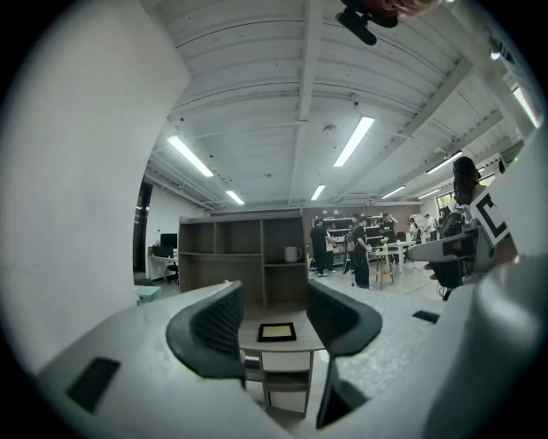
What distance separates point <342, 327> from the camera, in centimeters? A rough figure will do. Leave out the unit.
6
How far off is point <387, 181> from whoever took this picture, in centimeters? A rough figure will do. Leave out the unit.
342
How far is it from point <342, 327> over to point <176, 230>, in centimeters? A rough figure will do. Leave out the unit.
490
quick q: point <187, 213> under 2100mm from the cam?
no
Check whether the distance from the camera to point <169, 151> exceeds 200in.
no
